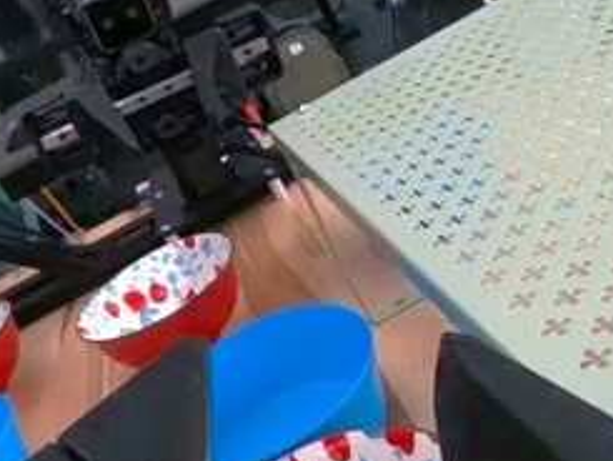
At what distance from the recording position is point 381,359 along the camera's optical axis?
456 mm

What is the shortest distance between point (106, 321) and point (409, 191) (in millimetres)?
333

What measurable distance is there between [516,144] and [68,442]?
0.238 metres

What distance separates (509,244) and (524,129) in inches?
2.99

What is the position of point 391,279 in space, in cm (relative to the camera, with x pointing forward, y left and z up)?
(53.0, -5.4, -3.1)

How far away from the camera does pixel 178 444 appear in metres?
0.079

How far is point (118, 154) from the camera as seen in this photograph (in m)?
0.554

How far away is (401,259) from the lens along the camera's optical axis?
25.6 centimetres

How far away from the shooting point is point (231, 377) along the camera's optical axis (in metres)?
0.455

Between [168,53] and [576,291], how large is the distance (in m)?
0.429

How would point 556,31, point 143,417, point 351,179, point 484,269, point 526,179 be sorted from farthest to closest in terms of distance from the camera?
point 556,31
point 351,179
point 526,179
point 484,269
point 143,417

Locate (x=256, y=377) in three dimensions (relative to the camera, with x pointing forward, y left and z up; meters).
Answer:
(0.457, 0.029, -0.082)

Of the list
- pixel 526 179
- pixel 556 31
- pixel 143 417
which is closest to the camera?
pixel 143 417

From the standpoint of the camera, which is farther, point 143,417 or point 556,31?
point 556,31

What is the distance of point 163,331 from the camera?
1.659ft

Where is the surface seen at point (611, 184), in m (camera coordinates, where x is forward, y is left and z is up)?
(0.235, -0.085, 0.013)

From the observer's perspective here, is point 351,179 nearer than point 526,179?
No

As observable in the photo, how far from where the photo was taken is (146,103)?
56.4 cm

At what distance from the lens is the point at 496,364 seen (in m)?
0.095

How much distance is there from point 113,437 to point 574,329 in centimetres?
13.7

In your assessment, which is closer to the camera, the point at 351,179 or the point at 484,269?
the point at 484,269

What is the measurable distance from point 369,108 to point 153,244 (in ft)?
1.337

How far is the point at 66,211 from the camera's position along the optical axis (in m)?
0.600
